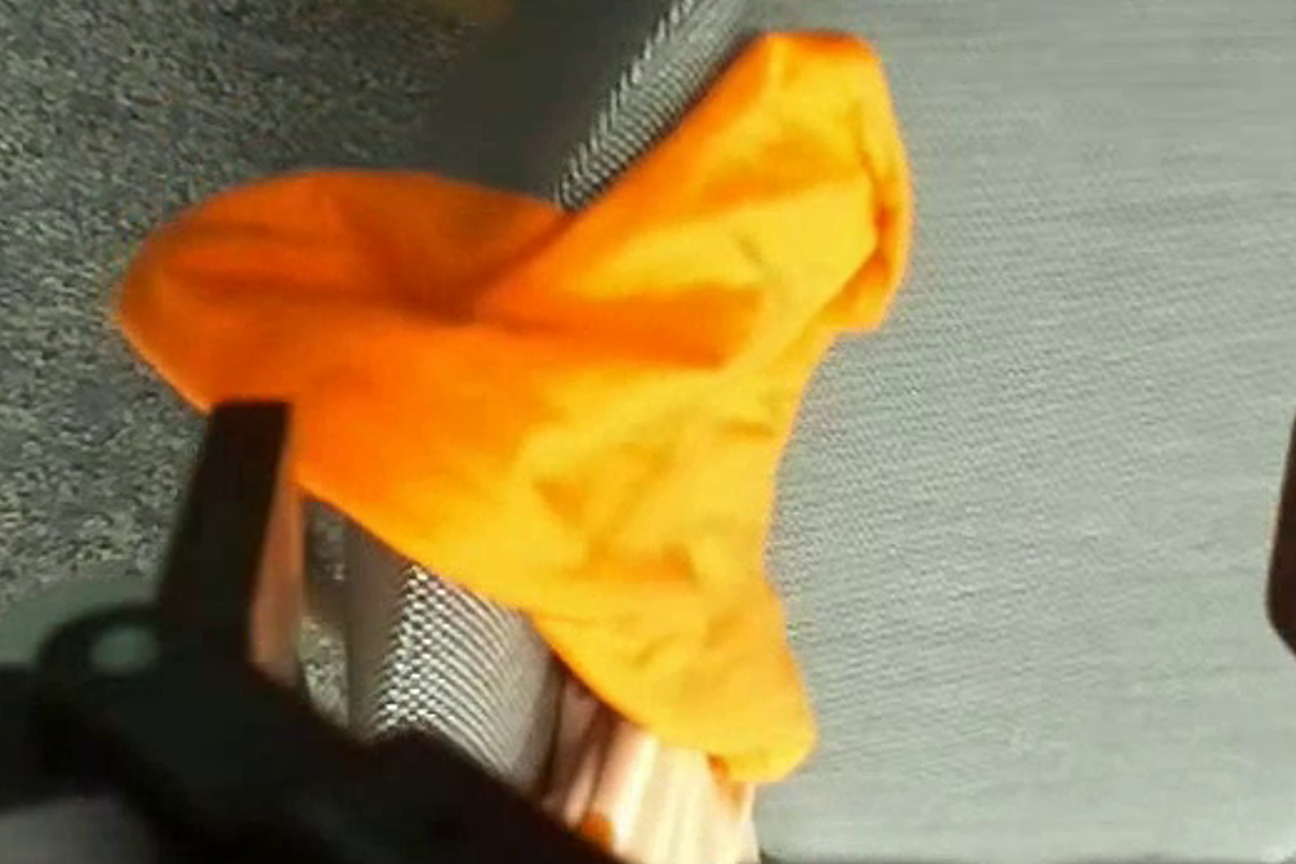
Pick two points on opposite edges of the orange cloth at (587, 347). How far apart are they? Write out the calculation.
Real size ≈ 13.9 cm
Endpoints: (426, 568), (818, 32)
Size in the image = √((818 - 426)² + (568 - 32)²) = 664 px
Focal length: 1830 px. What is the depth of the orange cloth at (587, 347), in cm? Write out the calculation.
Depth = focal length · real size / size in the image = 1830 · 13.9 / 664 = 38.3 cm
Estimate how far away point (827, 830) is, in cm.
71.4
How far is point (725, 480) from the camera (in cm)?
39.6
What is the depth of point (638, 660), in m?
0.40
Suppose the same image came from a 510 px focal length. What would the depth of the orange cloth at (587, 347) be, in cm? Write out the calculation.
Depth = focal length · real size / size in the image = 510 · 13.9 / 664 = 10.7 cm
